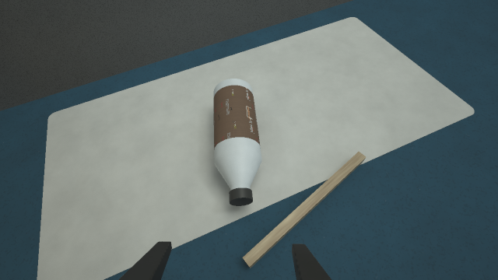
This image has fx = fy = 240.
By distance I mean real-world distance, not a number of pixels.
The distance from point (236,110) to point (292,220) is 167 mm.
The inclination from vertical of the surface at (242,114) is 67 deg.
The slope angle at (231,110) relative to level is 4 deg.
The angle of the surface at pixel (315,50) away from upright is 90 deg.
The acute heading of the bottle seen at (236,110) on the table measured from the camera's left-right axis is 85 deg.
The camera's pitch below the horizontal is 56 deg.
